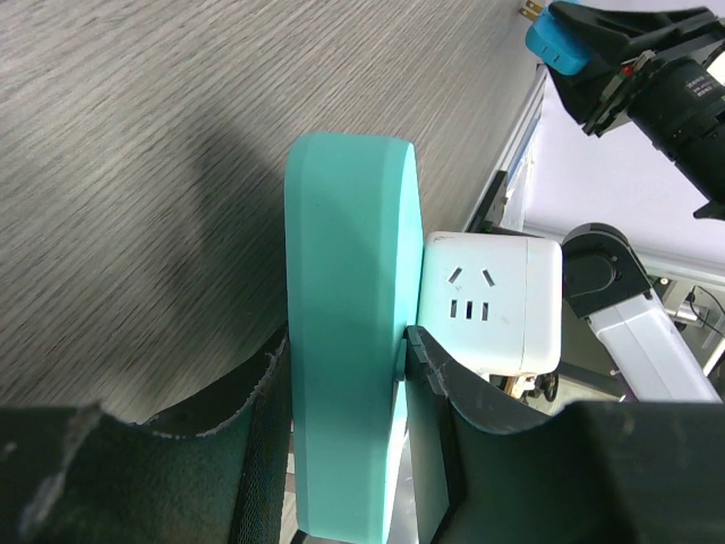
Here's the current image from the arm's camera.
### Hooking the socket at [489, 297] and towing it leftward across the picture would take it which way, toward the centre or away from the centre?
toward the centre

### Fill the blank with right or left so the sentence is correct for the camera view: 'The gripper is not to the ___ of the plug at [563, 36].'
right

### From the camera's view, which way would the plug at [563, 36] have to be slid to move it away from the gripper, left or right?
right

